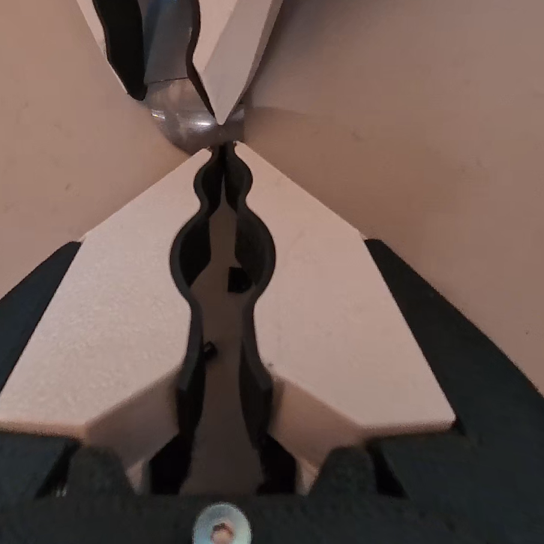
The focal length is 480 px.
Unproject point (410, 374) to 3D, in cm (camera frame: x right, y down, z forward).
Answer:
(1.9, 1.4, 7.5)

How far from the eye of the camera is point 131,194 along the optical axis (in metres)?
0.153

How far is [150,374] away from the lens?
0.071m

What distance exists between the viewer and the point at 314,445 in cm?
7.4

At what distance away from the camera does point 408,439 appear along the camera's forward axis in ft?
0.224

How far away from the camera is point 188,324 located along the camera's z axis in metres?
0.079

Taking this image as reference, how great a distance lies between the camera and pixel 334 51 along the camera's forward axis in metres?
0.156

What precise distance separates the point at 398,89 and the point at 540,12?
0.181ft

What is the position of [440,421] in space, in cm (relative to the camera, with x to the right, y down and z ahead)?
(2.2, 1.9, 7.0)

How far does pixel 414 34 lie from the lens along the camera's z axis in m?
0.158

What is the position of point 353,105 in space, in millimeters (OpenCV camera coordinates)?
(27, -57, 158)

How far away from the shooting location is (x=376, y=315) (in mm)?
83

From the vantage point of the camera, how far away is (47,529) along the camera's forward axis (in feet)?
0.171
